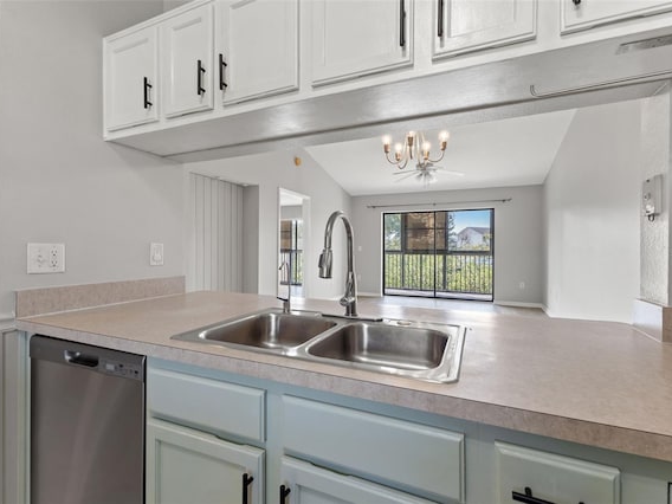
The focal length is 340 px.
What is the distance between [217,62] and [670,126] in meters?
1.58

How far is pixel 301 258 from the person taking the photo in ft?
20.8

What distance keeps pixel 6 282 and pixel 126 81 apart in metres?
1.00

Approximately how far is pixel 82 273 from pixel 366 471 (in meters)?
1.56

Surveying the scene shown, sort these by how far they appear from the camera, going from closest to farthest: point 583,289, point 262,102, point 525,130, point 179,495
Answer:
point 179,495, point 262,102, point 583,289, point 525,130

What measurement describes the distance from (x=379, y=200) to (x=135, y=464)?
24.8 feet

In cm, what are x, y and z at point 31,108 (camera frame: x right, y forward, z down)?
(-128, 141, -60)

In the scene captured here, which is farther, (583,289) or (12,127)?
(583,289)

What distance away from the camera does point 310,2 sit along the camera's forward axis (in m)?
1.15

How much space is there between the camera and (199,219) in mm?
3716

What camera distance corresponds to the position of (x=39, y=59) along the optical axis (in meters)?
1.44

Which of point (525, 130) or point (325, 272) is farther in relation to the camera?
point (525, 130)

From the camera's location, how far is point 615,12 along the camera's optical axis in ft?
2.70

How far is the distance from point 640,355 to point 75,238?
7.15 ft

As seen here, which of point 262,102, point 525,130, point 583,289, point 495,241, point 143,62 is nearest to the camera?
point 262,102

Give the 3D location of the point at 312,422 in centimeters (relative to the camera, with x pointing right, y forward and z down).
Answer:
(-6, 83, 42)

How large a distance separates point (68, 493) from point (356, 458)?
1241 mm

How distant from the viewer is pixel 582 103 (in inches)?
47.5

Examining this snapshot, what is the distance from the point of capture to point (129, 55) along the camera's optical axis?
1570mm

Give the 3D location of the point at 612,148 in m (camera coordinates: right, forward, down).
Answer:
(2.64, 3.26, -0.99)

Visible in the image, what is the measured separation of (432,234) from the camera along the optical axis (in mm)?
8087

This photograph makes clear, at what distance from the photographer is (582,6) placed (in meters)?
0.85

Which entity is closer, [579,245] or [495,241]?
[579,245]
